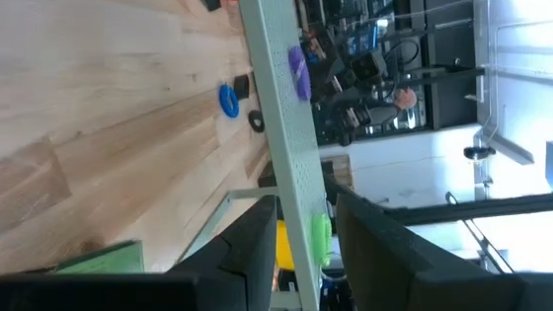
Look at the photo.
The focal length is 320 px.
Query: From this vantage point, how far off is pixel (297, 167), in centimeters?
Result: Roughly 22.5 centimeters from the viewpoint.
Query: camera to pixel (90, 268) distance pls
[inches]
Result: 6.9 inches.
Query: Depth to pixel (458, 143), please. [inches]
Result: Maybe 120.1 inches.
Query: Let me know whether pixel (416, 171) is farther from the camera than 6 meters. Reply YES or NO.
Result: NO
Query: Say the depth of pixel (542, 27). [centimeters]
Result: Around 238.9 centimeters.
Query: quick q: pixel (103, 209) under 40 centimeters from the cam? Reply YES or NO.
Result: YES
